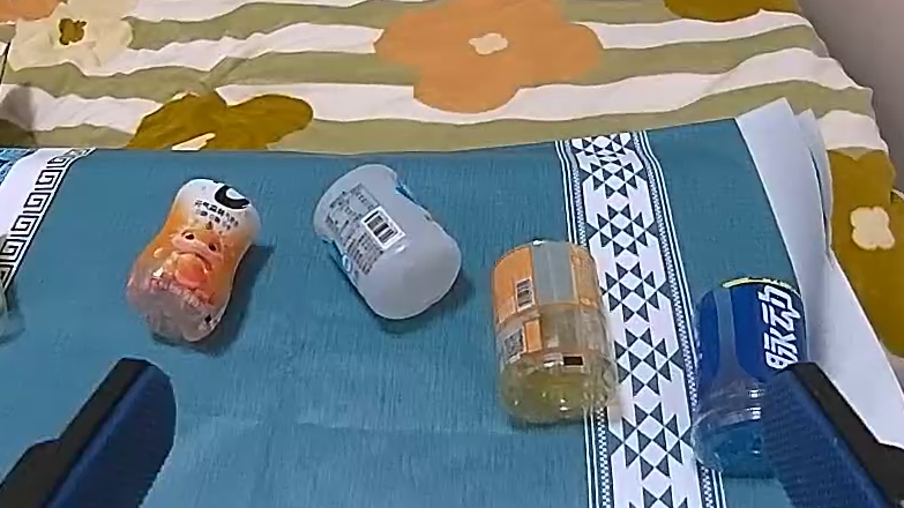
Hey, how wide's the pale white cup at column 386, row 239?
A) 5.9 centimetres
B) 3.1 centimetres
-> A
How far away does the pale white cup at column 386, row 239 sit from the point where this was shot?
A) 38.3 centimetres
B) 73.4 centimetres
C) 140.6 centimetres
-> A
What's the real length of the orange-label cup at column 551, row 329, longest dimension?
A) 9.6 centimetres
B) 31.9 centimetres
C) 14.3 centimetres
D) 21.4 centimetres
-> A
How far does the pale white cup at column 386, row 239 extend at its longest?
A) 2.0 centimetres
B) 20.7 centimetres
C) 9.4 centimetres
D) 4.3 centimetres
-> C
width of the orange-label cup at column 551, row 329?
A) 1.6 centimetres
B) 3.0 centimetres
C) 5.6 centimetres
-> C
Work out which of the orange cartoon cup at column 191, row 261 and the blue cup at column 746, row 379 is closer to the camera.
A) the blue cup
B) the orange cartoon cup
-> A
